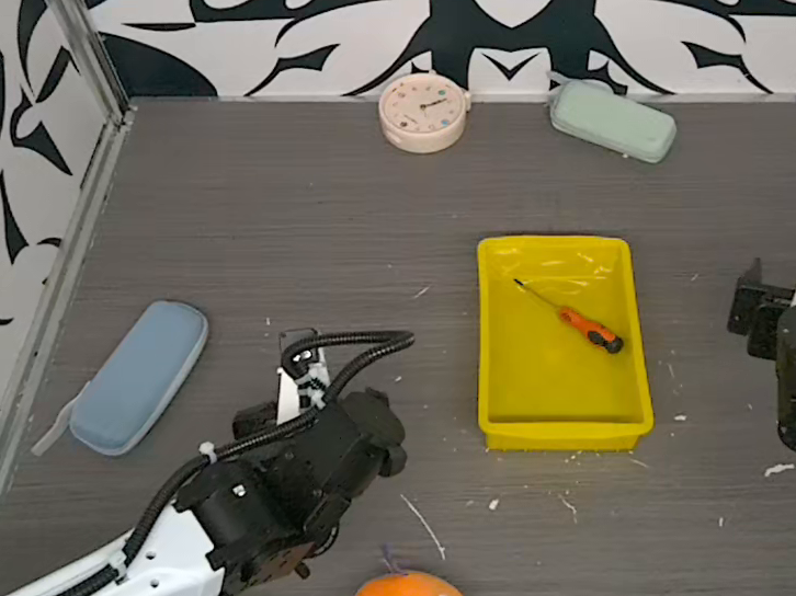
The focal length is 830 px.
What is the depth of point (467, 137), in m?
1.201
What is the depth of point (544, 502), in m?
0.866
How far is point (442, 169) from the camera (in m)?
1.156
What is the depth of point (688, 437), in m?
0.912
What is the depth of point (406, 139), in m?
1.163
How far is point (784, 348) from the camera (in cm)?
62.4
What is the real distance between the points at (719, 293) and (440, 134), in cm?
42.7
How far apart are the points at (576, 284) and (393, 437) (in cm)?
46.3
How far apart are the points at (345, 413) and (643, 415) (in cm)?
36.2
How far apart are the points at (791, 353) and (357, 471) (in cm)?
33.7
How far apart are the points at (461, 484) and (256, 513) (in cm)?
34.1
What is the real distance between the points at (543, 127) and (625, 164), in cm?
13.1
